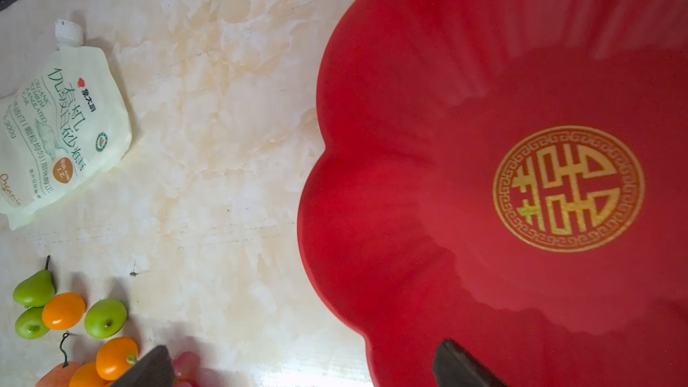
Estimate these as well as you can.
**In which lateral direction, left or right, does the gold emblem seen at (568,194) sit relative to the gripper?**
right

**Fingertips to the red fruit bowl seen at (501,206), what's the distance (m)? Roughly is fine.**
0.13 metres

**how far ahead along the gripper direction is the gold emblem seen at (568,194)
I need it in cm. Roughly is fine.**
6 centimetres

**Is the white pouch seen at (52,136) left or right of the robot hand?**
left

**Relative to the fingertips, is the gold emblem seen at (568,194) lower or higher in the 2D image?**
higher

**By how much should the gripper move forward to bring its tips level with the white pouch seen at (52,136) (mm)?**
222 millimetres

